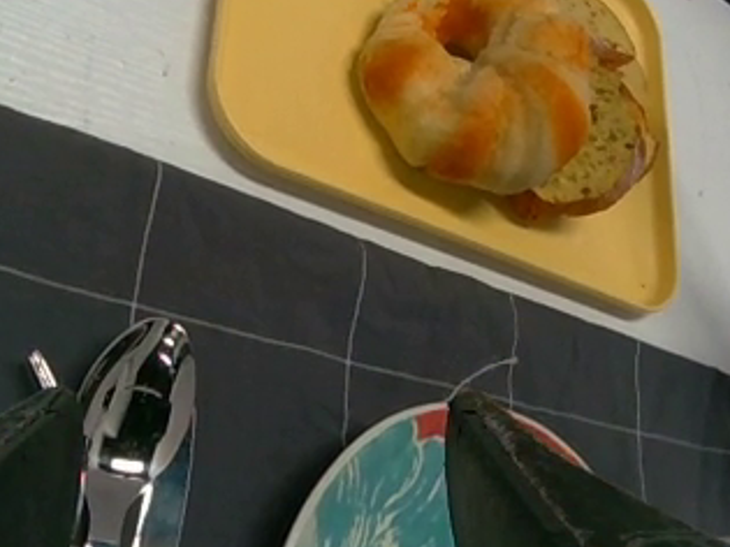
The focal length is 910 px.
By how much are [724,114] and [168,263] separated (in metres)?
0.461

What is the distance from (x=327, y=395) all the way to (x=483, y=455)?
10.09 inches

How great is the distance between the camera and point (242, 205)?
370 millimetres

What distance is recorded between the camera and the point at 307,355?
0.371 meters

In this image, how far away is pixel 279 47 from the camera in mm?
408

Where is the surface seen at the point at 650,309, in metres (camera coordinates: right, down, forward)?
(0.155, 0.020, 0.511)

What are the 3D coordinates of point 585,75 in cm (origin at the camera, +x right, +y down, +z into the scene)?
(10.1, -9.1, 43.3)

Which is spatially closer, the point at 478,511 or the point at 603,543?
the point at 603,543

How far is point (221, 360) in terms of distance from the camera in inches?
13.56

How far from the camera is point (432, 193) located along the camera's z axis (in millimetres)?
442

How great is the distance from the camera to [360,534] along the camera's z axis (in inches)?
13.71

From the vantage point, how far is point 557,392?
460mm

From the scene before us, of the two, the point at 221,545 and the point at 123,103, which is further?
the point at 123,103

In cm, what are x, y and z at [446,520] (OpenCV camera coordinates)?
(3.3, 10.3, 37.9)

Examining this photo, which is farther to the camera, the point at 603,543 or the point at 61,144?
the point at 61,144

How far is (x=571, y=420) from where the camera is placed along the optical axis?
461 millimetres

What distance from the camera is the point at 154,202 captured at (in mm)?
344

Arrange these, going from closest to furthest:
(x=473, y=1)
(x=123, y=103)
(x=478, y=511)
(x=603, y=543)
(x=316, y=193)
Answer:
(x=603, y=543) → (x=478, y=511) → (x=123, y=103) → (x=316, y=193) → (x=473, y=1)

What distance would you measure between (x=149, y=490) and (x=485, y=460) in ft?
0.696

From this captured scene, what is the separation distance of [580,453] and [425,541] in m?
0.123

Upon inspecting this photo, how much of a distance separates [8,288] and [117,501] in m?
0.080

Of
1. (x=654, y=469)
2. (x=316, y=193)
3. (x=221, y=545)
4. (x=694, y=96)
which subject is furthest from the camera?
(x=694, y=96)

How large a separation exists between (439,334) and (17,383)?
7.71 inches
